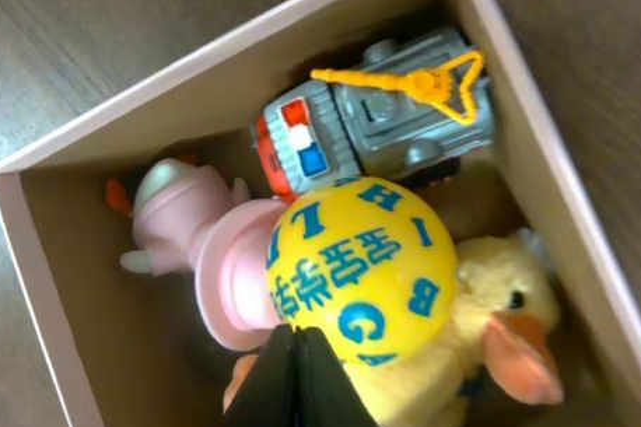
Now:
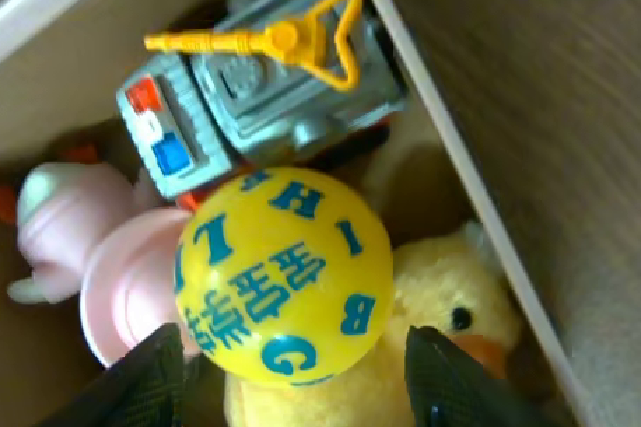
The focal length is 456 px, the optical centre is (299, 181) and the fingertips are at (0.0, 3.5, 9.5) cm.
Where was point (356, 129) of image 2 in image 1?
[449, 156]
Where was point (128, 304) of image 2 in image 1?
[233, 275]
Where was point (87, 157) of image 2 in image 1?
[191, 161]
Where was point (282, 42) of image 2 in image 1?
[422, 85]
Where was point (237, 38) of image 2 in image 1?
[386, 78]
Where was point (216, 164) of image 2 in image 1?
[345, 171]
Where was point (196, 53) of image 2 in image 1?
[345, 86]
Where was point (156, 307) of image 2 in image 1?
[261, 278]
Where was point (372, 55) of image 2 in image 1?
[482, 103]
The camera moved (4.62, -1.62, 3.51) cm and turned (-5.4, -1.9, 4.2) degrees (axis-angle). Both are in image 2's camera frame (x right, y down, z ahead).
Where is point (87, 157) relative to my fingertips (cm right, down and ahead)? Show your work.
In image 1: (191, 161)
Lens distortion: small
Corrected for the turn = (191, 161) rotated by (5.4, 1.9, -4.2) degrees = (203, 125)
Disparity in x = 203 − 87 = 116 px
Pixels from centre = 203 − 299 = -96 px
Depth = (focal length × move right − pixels from centre × move ahead) ÷ disparity = (456 × 4.62 − (-96) × 3.51) ÷ 116 = (2106.72 − (-336.96)) ÷ 116 = 2443.68 ÷ 116 = 21.1 cm
Right of the camera = (x − centre x) × depth ÷ focal length = (87 − 299) × 21.1 ÷ 456 = -9.8 cm
Down from the camera = (y − centre y) × depth ÷ focal length = (157 − 181) × 21.1 ÷ 456 = -1.1 cm
Offset = (right, down, depth) − fingertips = (-9.8, -1.1, 21.1) − (0.0, 3.5, 9.5) = (-9.8, -4.6, 11.6) cm
Would the fingertips close on that exact spot? no
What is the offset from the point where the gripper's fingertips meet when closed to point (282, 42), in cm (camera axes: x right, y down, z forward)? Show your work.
In image 1: (422, 85)
Lens distortion: small
Corrected for the turn = (422, 85) rotated by (5.4, 1.9, -4.2) degrees = (433, 28)
Disparity in x = 433 − 282 = 151 px
Pixels from centre = 433 − 299 = 134 px
Depth = (focal length × move right − pixels from centre × move ahead) ÷ disparity = (456 × 4.62 − 134 × 3.51) ÷ 151 = (2106.72 − 470.34) ÷ 151 = 1636.38 ÷ 151 = 10.8 cm
Right of the camera = (x − centre x) × depth ÷ focal length = (282 − 299) × 10.8 ÷ 456 = -0.4 cm
Down from the camera = (y − centre y) × depth ÷ focal length = (42 − 181) × 10.8 ÷ 456 = -3.3 cm
Offset = (right, down, depth) − fingertips = (-0.4, -3.3, 10.8) − (0.0, 3.5, 9.5) = (-0.4, -6.8, 1.3) cm
Would the fingertips close on that exact spot? no
